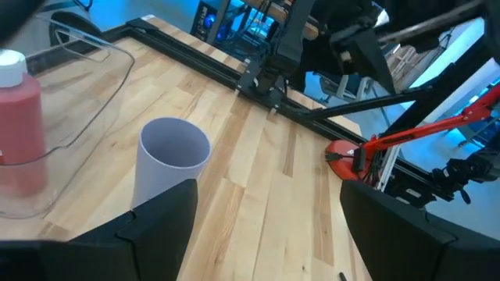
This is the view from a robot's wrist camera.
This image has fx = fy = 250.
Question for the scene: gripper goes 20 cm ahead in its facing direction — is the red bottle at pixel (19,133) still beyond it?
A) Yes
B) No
B)
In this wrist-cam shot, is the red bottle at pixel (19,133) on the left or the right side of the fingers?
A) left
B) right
A)
